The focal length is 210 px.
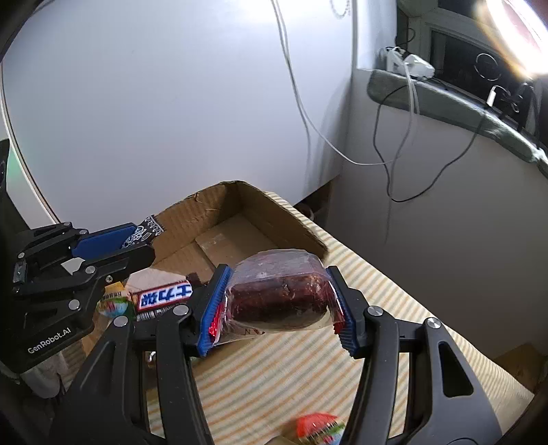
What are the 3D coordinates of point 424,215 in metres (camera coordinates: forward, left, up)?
(0.438, -0.377, 0.002)

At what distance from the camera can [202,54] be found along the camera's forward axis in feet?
0.637

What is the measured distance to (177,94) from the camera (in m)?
0.206

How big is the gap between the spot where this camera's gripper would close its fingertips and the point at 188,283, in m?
0.100

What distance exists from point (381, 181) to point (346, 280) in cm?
37.3

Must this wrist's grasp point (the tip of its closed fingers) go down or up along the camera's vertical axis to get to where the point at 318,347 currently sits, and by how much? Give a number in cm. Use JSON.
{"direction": "down", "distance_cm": 9.2}

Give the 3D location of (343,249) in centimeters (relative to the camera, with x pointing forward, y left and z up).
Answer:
(25.7, -8.7, -4.2)

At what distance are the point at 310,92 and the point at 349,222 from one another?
17.27 inches

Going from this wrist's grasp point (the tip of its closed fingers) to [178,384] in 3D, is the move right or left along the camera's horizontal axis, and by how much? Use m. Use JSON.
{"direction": "left", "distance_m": 0.028}

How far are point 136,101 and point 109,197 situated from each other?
12.3 centimetres

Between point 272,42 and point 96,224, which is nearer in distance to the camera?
point 96,224

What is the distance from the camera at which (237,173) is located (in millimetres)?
347

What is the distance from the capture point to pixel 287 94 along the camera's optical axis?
0.322m

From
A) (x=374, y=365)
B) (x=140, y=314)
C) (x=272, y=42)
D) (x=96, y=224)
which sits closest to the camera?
(x=374, y=365)

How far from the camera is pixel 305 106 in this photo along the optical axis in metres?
0.366

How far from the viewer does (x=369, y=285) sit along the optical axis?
0.713 feet

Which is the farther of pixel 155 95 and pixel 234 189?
pixel 234 189

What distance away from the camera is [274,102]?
0.314 m

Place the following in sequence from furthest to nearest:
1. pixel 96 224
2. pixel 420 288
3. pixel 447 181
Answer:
pixel 420 288 > pixel 447 181 > pixel 96 224

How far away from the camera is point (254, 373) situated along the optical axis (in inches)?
6.24

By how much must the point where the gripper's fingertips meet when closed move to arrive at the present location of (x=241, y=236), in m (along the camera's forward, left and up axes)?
(0.145, 0.046, 0.010)

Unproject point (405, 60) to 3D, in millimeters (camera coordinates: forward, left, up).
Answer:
(316, -300, 363)

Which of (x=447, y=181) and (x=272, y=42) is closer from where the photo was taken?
(x=272, y=42)

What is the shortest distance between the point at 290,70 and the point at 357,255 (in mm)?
310

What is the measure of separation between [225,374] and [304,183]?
43.3 centimetres

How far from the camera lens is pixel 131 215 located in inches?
9.55

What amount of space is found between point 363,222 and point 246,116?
0.482m
